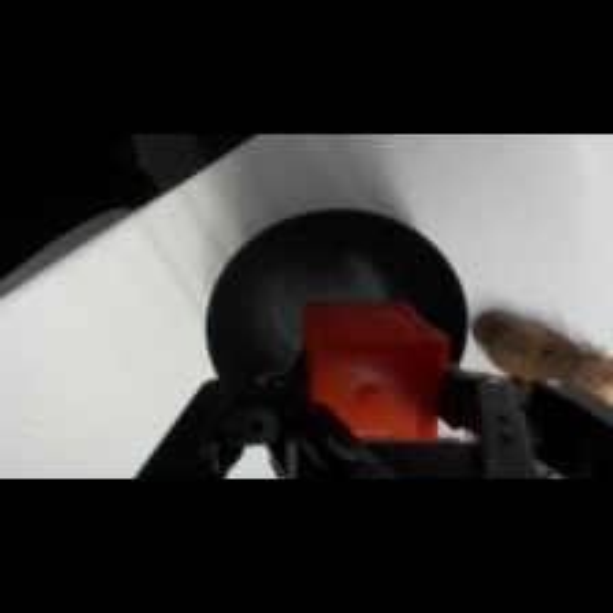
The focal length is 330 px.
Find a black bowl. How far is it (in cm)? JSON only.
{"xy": [258, 299], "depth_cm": 26.7}
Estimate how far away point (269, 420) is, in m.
0.104
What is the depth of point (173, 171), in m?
1.095
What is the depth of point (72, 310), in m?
0.292
